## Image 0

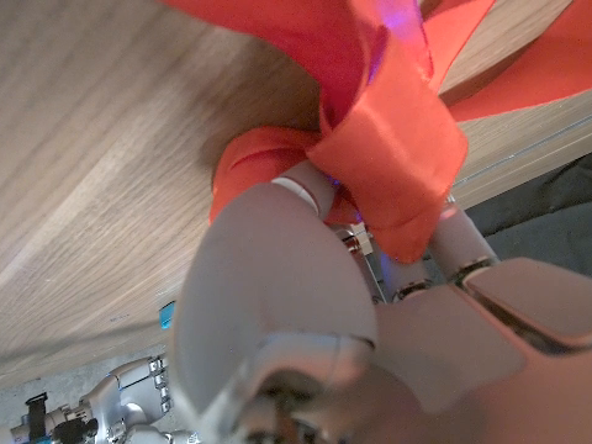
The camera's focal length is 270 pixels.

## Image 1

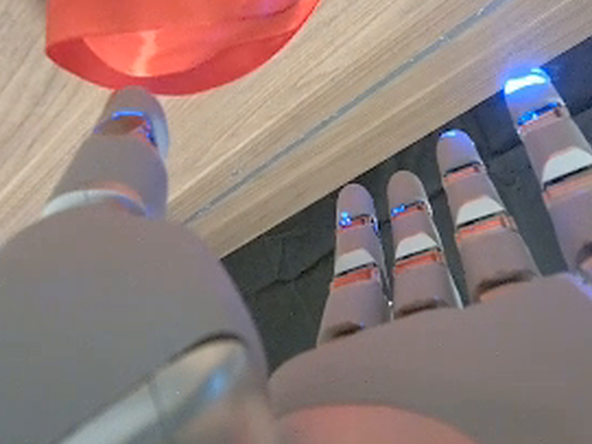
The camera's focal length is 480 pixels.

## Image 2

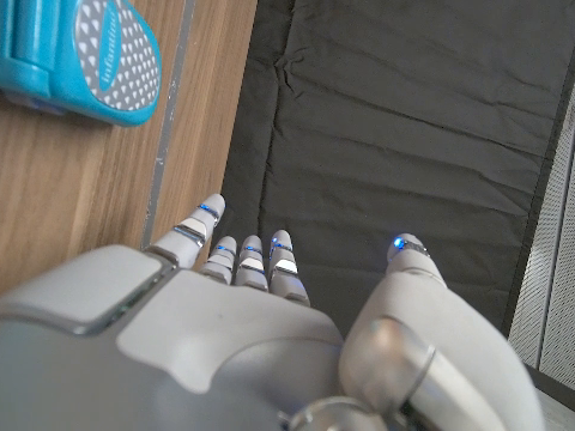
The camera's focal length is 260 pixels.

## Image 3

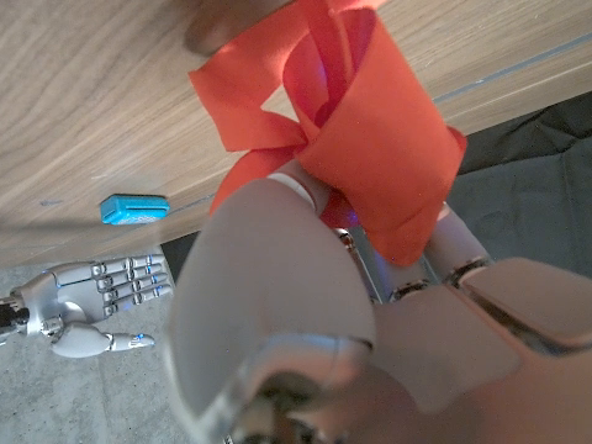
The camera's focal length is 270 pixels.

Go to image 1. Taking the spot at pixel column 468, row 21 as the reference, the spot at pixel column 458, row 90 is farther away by 16.5 cm.
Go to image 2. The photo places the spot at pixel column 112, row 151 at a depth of 17.7 cm.
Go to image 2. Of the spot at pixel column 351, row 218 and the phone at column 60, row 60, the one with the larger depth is the spot at pixel column 351, row 218.
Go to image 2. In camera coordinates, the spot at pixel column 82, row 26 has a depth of 9.9 cm.
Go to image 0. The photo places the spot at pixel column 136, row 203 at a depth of 15.0 cm.
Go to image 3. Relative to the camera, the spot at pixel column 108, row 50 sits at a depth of 15.6 cm.
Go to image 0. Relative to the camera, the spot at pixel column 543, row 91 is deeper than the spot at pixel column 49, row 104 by 4.1 cm.
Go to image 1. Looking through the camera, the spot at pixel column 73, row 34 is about 17.1 cm away.
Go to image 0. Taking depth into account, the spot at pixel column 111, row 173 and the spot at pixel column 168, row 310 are 32.3 cm apart.
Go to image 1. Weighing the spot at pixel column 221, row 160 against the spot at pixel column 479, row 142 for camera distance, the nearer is the spot at pixel column 221, row 160.
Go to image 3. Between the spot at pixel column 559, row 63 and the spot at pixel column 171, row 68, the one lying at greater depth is the spot at pixel column 559, row 63.
